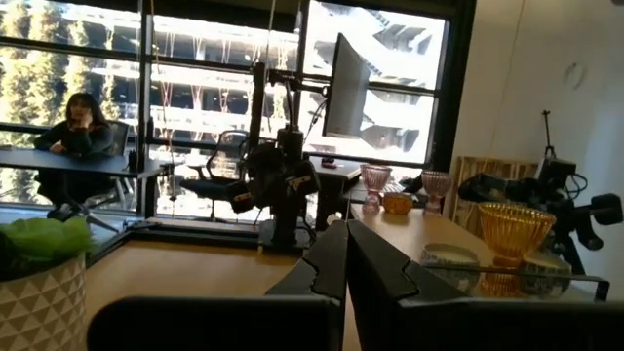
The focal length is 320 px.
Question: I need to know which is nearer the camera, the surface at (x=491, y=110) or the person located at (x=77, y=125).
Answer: Going with the person located at (x=77, y=125).

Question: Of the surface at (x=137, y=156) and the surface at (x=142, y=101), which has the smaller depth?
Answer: The surface at (x=137, y=156) is the nearer one.

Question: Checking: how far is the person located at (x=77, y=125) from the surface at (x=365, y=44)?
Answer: Estimated: 9 feet.

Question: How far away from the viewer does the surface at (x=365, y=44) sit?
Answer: Approximately 11 feet.

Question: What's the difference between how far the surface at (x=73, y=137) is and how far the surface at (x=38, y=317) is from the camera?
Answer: About 7 feet further away.

